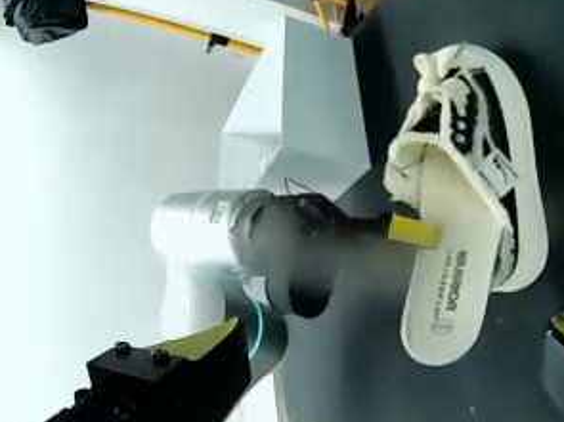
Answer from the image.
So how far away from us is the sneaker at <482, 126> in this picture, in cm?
Around 30.7 centimetres.
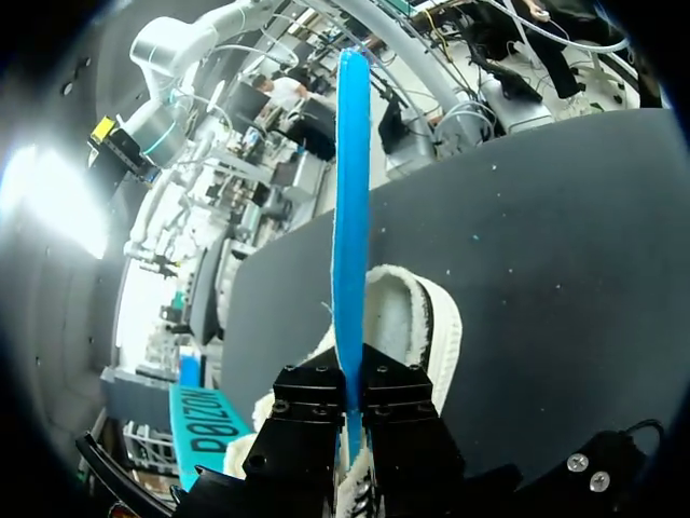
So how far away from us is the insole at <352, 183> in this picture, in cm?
Around 6.6 centimetres.
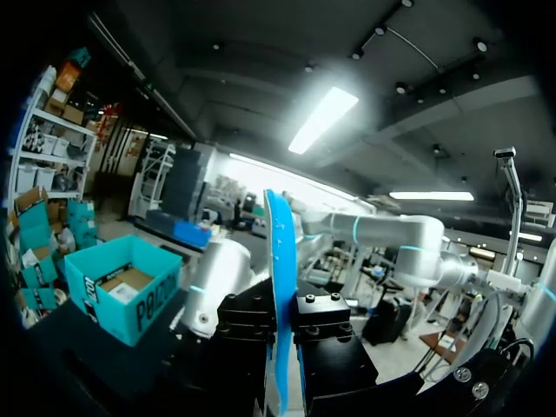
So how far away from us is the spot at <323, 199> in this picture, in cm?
Around 482.7 centimetres.
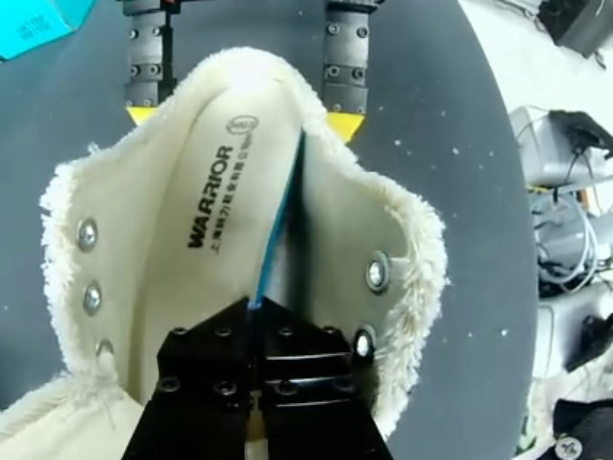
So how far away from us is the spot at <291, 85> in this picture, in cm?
Around 13.3 centimetres.
